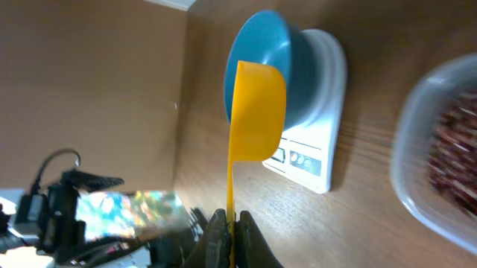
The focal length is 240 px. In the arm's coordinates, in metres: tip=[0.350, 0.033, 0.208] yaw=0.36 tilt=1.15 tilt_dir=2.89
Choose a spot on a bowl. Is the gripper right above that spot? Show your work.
Bowl: at (440, 211)
Going straight down, the gripper lands at: (470, 192)
Offset right in the picture ≈ -0.023 m
Offset up in the picture ≈ -0.019 m
Picture right, in the arm's axes = (cos(yaw), sin(yaw)) = (cos(0.36), sin(0.36)) = (0.936, 0.352)
Picture up, in the arm's axes = (-sin(yaw), cos(yaw)) = (-0.352, 0.936)
Move = offset right × picture right + offset up × picture up = -0.023 × (0.936, 0.352) + (-0.019) × (-0.352, 0.936) = (-0.015, -0.026) m
New position = tip + move = (0.350, 0.033) + (-0.015, -0.026) = (0.335, 0.007) m
Distance to move = √((-0.015)² + (-0.026)²) = 0.030 m
Lined up (within 0.02 m)? 0.030 ≥ 0.02, so no
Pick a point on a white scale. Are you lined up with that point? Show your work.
White scale: at (300, 161)
Going straight down, the gripper lands at: (470, 192)
Offset right in the picture ≈ -0.182 m
Offset up in the picture ≈ 0.027 m
Picture right, in the arm's axes = (cos(yaw), sin(yaw)) = (cos(0.36), sin(0.36)) = (0.936, 0.352)
Picture up, in the arm's axes = (-sin(yaw), cos(yaw)) = (-0.352, 0.936)
Move = offset right × picture right + offset up × picture up = -0.182 × (0.936, 0.352) + 0.027 × (-0.352, 0.936) = (-0.180, -0.039) m
New position = tip + move = (0.350, 0.033) + (-0.180, -0.039) = (0.170, -0.006) m
Distance to move = √((-0.180)² + (-0.039)²) = 0.184 m
Lined up (within 0.02 m)? 0.184 ≥ 0.02, so no
